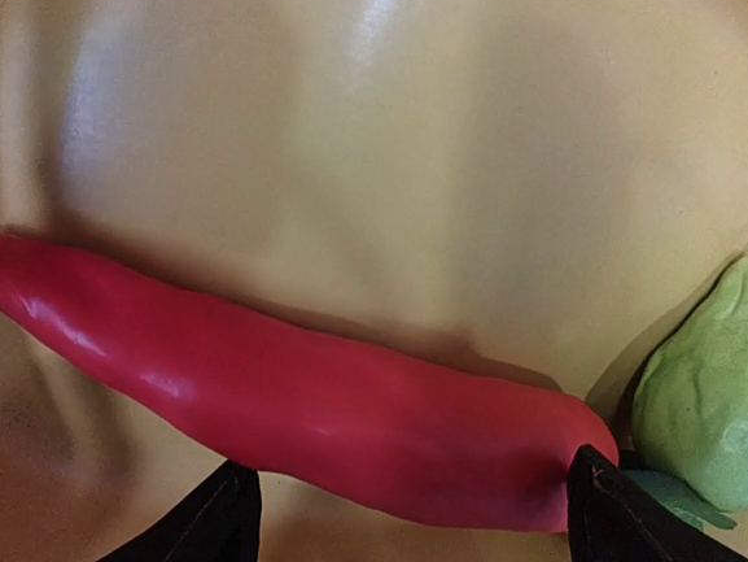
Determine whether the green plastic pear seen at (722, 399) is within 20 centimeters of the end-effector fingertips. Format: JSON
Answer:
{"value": true}
